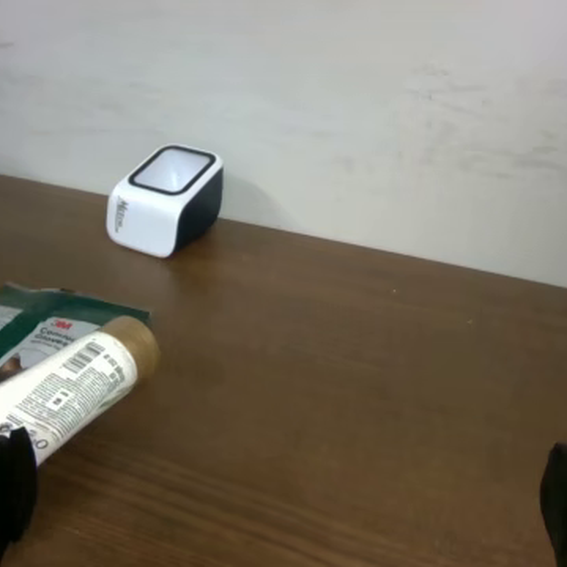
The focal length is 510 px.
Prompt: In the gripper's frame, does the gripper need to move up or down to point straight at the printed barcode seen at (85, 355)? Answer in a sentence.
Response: Go down.

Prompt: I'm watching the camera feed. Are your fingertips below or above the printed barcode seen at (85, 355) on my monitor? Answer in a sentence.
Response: In the photo, the fingertips are below the printed barcode seen at (85, 355).

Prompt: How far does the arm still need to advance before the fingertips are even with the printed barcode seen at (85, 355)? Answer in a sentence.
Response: I'd say 7.3 inches.

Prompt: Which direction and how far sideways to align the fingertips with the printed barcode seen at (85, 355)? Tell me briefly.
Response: Just about 4.5 inches left.

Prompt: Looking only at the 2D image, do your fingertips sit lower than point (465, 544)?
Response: No.

